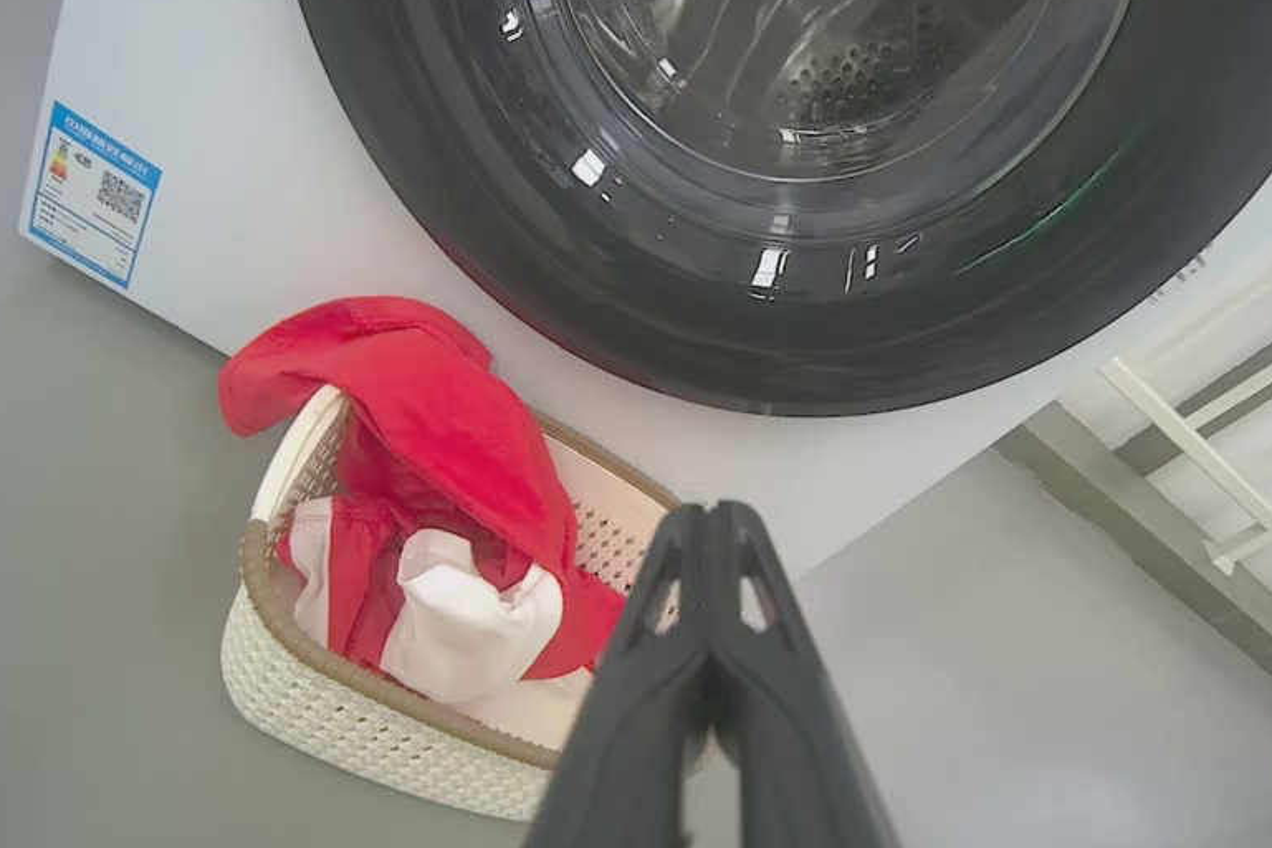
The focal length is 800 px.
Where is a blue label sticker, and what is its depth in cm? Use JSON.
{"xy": [93, 195], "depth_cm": 49.6}
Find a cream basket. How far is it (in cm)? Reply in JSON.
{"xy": [315, 700], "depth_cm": 40.7}
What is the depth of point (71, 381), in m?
0.515
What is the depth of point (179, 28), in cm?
42.4
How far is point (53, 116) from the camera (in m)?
0.464
